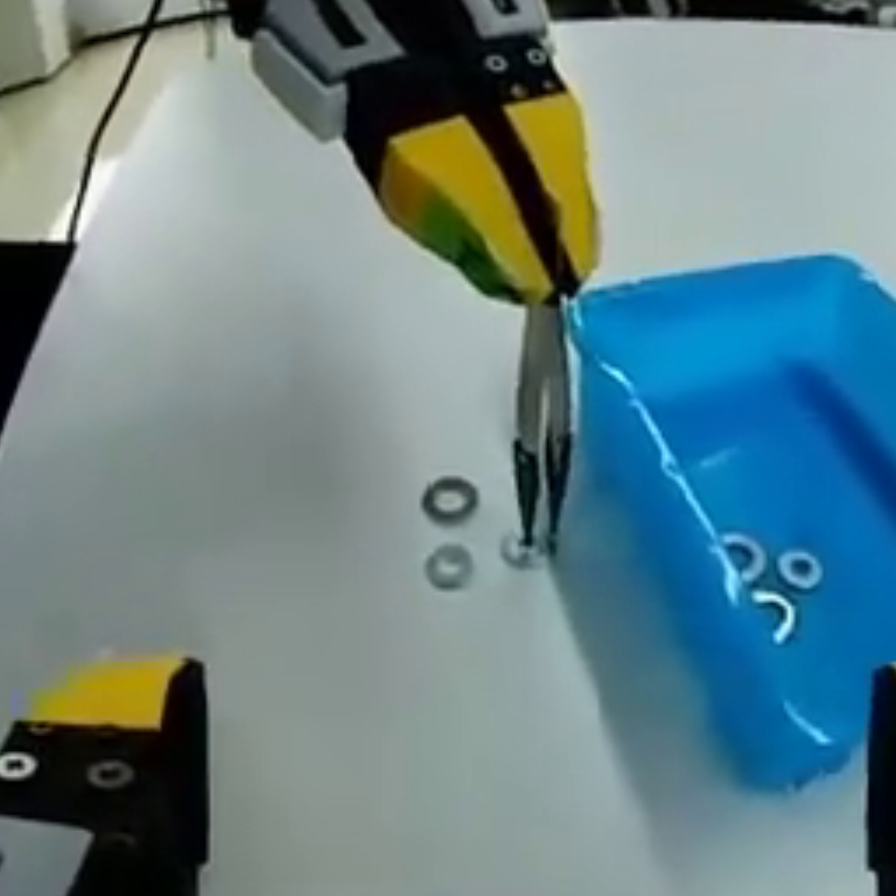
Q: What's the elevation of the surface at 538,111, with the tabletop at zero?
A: Roughly 13.2 cm
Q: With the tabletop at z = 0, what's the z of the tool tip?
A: Roughly 7.0 cm
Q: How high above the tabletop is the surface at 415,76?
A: Roughly 14.2 cm
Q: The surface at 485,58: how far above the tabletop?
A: Roughly 14.2 cm
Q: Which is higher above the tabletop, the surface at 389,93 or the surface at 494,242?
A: The surface at 389,93
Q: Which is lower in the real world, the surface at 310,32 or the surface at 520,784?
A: The surface at 520,784
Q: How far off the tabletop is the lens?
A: Roughly 19.6 cm
